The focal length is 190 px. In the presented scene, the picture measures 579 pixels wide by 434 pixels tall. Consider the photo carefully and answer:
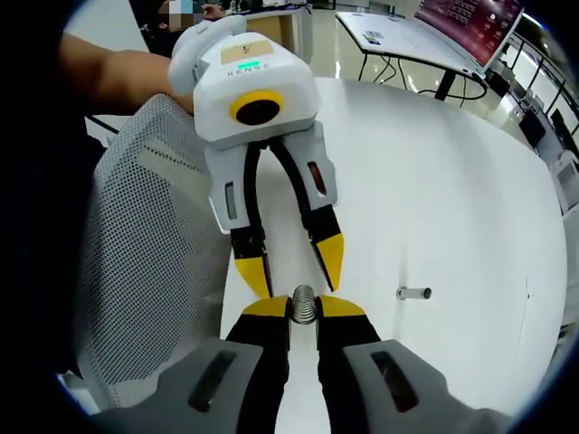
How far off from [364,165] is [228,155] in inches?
7.87

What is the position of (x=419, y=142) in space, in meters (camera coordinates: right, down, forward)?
(0.215, -0.126, 0.269)

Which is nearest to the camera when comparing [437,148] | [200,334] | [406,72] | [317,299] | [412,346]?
[317,299]

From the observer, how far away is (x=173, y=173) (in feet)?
0.618

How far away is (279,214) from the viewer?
0.781 ft

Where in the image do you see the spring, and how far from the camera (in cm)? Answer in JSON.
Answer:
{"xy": [304, 305], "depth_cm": 10.9}

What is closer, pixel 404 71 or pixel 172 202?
pixel 172 202

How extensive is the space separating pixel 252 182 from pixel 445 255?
252mm

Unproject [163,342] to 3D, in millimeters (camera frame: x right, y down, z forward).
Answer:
(-173, 167, 162)

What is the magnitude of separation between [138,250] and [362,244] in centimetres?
25.7

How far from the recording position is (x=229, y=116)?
3.08 inches

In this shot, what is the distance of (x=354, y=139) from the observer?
0.906 feet

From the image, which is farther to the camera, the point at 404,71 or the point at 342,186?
the point at 404,71

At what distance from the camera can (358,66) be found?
5.354 feet

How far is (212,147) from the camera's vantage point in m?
0.117

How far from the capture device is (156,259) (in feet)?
0.581

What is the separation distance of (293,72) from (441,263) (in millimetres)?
261

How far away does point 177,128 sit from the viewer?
170 millimetres
